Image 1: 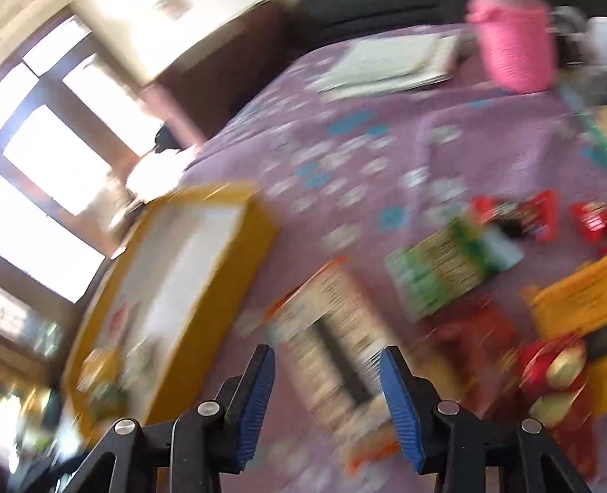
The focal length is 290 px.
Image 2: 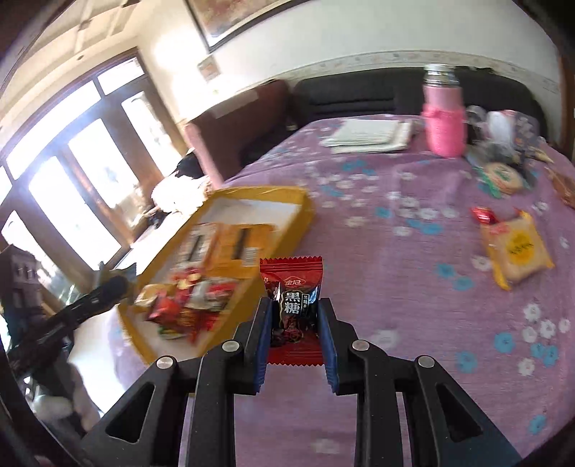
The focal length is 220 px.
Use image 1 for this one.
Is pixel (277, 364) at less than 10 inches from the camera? Yes
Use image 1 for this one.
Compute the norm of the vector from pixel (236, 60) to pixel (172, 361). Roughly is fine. Roughly 59 inches
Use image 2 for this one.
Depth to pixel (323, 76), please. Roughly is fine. Roughly 51 inches
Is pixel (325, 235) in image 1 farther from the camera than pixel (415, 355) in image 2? Yes
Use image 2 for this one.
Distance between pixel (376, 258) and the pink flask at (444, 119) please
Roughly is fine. Roughly 12 inches
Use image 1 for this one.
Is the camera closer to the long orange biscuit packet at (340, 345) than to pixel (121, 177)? Yes
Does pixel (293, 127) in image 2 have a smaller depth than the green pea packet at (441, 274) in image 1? No
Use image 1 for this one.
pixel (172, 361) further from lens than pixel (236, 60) No
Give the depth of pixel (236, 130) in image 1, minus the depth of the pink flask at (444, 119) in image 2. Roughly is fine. 7 inches
